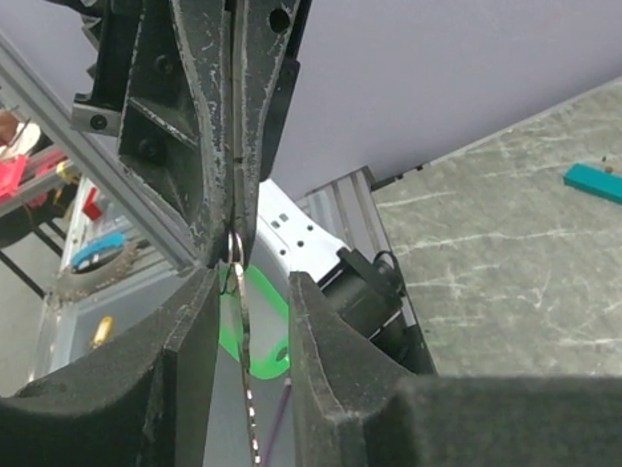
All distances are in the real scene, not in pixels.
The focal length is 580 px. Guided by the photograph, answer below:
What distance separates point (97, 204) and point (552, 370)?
83.9 cm

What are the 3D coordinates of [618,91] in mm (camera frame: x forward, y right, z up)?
(737, 384, 179)

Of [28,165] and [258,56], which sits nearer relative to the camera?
[258,56]

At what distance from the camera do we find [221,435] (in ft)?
2.15

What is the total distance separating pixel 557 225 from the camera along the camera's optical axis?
0.65 m

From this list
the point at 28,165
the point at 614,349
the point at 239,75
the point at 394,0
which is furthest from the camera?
the point at 28,165

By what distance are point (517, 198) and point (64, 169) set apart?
3.190ft

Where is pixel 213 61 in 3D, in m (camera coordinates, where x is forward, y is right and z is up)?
(0.166, -0.029, 0.050)

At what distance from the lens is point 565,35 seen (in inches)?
28.97

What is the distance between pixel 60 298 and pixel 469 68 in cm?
74.5

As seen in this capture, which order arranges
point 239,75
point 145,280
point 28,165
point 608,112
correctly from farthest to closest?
point 28,165 → point 145,280 → point 608,112 → point 239,75

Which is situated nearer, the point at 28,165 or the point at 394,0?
the point at 394,0

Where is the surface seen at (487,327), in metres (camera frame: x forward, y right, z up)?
(0.607, 0.179, -0.096)

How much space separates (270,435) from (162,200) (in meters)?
0.49

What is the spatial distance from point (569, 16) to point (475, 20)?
12.1cm

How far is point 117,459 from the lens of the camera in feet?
0.19

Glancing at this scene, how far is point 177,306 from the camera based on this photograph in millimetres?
113

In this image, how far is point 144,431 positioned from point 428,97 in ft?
2.47

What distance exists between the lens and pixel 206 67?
0.16m

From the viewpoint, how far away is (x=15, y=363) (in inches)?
85.91

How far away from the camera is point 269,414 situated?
2.098ft

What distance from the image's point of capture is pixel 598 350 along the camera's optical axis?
0.55 metres

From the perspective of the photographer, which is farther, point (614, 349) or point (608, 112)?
point (608, 112)
